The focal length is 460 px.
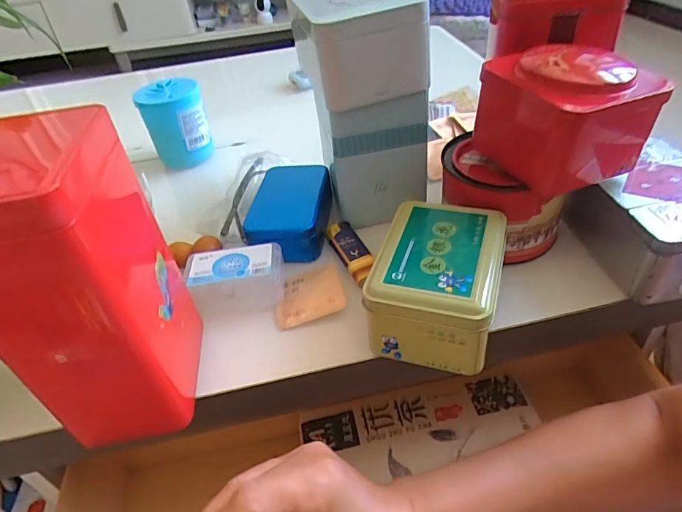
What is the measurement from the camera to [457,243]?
31.4 cm

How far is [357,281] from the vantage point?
37.3cm

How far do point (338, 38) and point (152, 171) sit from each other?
34.2 cm

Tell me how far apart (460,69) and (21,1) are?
1.855 meters

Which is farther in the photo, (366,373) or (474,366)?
(366,373)

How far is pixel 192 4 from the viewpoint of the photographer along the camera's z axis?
6.363 ft

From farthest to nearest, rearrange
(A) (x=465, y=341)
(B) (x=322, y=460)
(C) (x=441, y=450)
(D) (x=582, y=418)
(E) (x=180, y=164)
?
(E) (x=180, y=164), (C) (x=441, y=450), (D) (x=582, y=418), (A) (x=465, y=341), (B) (x=322, y=460)

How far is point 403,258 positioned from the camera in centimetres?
30.8

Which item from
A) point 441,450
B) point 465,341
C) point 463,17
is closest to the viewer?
point 465,341

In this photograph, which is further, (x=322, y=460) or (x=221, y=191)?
(x=221, y=191)

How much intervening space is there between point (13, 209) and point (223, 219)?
245 mm

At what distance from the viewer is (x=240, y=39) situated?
2.244 meters

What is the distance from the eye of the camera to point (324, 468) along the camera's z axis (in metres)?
0.248

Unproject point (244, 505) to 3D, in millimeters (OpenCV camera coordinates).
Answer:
(-46, 120, 224)

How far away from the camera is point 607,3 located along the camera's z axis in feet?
1.156

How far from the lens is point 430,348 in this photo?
298 mm

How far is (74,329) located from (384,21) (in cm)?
26.9

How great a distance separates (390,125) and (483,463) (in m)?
0.258

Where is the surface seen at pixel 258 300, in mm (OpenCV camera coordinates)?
(-65, 35, 365)

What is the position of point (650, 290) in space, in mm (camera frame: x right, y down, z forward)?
(219, 24, 321)

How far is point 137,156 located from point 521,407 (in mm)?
531

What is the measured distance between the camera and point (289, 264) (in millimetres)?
406

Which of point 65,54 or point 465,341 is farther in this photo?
point 65,54
